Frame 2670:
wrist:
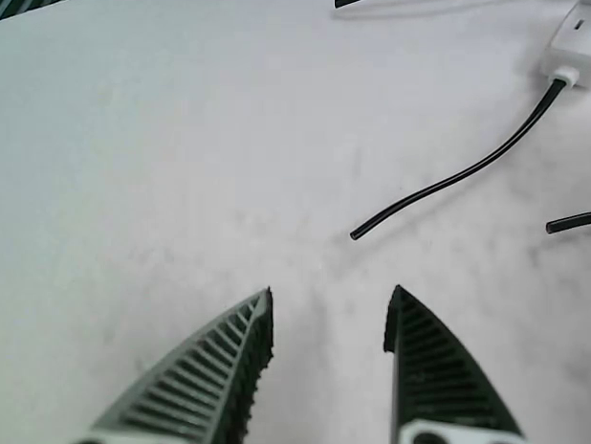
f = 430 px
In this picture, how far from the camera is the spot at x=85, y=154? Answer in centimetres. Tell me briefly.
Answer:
Estimated at 23.8 cm.
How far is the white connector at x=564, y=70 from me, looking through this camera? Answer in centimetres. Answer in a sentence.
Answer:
It's 18.6 cm away.
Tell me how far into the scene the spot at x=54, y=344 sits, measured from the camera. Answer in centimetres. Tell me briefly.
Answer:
Close to 18.9 cm.
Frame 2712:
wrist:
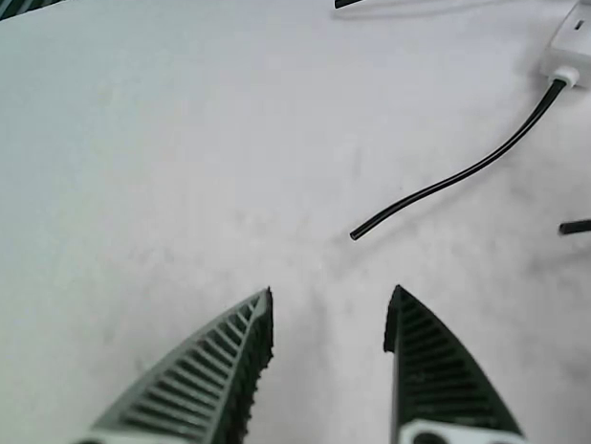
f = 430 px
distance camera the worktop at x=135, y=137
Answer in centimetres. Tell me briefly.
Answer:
23.3 cm.
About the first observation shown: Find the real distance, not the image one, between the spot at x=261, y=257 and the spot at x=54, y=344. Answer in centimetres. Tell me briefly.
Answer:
Roughly 9.9 cm in a straight line.
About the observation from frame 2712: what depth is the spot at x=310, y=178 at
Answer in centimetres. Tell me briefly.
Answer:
19.5 cm from the camera.
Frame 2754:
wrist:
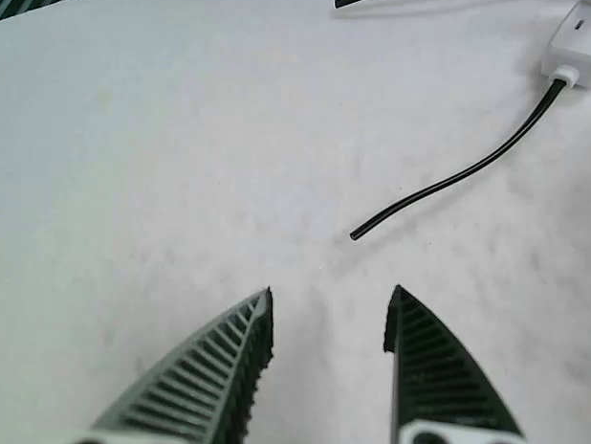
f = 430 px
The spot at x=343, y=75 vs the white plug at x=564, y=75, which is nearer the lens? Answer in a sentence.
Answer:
The white plug at x=564, y=75 is nearer the lens.
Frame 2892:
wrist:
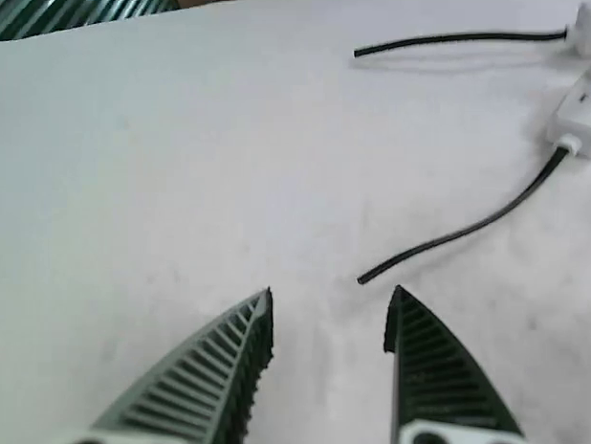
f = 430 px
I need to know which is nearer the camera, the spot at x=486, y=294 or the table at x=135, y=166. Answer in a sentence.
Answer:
The spot at x=486, y=294 sits closer.
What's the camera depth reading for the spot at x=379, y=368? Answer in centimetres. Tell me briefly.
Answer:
16.6 cm, roughly.
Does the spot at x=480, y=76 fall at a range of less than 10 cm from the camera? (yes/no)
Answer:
no
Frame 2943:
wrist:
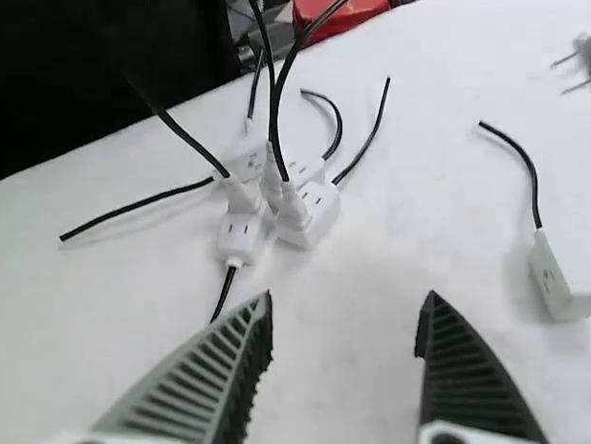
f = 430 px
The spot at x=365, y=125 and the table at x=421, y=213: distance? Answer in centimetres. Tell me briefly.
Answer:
roughly 9.1 cm
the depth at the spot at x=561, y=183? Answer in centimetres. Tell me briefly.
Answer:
Approximately 28.2 cm.
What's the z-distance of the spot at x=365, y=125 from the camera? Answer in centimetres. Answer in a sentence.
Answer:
It's roughly 33.5 cm from the lens.
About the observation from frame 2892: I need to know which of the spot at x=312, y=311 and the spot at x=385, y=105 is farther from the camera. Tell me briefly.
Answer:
the spot at x=385, y=105
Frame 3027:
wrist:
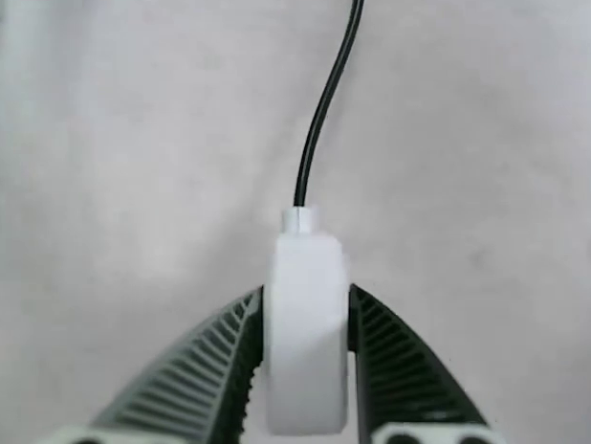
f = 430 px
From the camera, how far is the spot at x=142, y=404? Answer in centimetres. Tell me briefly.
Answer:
About 8.6 cm from the camera.
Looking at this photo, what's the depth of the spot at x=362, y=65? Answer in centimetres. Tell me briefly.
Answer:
12.8 cm from the camera.
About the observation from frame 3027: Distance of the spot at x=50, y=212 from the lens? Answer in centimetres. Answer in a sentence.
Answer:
It's roughly 14.1 cm from the lens.
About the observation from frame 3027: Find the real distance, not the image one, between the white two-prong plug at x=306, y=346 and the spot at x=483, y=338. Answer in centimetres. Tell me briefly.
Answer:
About 6.9 cm, straight-line.
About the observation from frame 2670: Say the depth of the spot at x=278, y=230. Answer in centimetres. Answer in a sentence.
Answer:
It's 18.8 cm away.
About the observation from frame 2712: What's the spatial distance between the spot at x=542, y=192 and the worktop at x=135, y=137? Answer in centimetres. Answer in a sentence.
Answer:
That's roughly 19.5 cm.
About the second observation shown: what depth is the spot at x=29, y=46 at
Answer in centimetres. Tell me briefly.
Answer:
30.4 cm from the camera.
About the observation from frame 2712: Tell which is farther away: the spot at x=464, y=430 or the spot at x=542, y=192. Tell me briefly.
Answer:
Probably the spot at x=542, y=192.
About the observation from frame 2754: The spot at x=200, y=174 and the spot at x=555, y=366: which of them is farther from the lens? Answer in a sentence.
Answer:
I'd go with the spot at x=200, y=174.
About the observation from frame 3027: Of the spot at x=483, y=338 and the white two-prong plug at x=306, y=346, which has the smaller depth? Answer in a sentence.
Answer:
Pretty sure it's the white two-prong plug at x=306, y=346.
